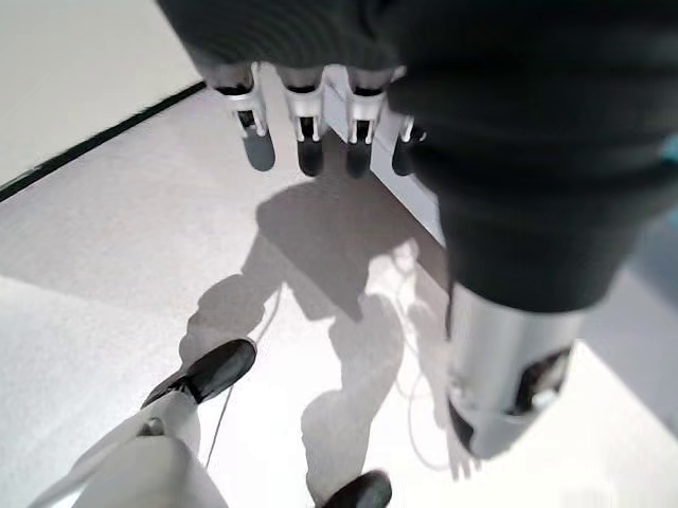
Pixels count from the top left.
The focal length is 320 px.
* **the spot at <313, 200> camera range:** 68.0 centimetres.
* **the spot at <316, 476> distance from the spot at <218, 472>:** 16.4 centimetres.
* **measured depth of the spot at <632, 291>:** 41.1 centimetres.
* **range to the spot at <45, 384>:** 52.3 centimetres.
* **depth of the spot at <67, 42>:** 45.1 centimetres.
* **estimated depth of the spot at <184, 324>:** 58.5 centimetres.
